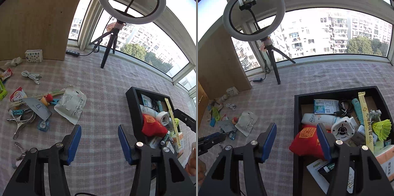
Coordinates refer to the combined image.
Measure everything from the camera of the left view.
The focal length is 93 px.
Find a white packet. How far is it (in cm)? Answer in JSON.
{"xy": [71, 104], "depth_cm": 24.0}
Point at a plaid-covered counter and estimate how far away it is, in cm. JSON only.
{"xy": [101, 90], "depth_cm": 33.1}
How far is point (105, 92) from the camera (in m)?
0.33
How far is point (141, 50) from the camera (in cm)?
48.3
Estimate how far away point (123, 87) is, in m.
0.38
